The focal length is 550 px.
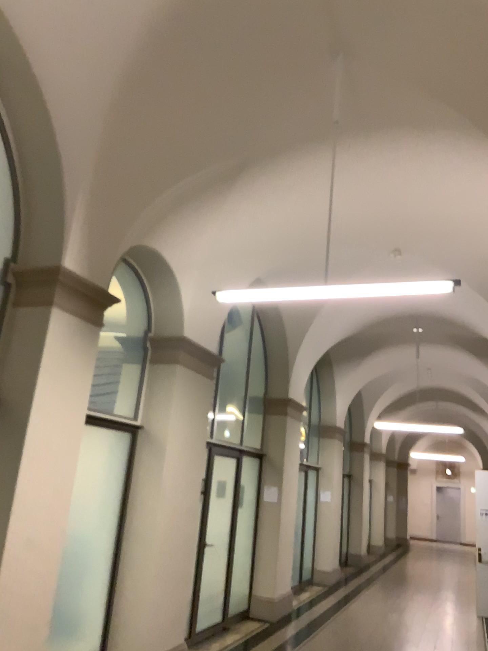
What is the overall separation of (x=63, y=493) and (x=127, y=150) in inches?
94.7

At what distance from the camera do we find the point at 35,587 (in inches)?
133

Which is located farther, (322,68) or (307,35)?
(322,68)

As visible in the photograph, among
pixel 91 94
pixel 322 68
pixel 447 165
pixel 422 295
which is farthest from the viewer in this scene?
pixel 447 165

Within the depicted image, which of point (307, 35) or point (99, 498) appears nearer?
point (307, 35)

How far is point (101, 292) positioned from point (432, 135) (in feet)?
9.51

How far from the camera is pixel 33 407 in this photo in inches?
137

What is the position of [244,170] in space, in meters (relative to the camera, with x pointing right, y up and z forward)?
(0.01, 1.31, 4.84)

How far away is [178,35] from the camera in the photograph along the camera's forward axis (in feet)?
11.5

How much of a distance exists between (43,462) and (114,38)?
2715 millimetres

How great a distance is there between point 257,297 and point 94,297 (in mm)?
1194

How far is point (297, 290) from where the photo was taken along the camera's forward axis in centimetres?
351

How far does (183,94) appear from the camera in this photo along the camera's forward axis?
3877 millimetres

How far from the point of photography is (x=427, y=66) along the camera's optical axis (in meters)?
3.77

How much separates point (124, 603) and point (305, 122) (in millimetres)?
4341

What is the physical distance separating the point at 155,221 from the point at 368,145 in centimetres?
197

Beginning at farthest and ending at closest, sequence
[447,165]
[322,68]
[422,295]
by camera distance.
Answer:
[447,165] > [322,68] > [422,295]

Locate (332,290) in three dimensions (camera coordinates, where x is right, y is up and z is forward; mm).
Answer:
(565, 180, 3428)

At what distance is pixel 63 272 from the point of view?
12.1ft

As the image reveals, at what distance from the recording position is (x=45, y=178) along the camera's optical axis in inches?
145

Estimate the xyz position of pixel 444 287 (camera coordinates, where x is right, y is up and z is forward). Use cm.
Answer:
(120, 19, 324)

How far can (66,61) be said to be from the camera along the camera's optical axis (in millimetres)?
3441

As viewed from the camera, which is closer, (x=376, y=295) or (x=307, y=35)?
(x=376, y=295)
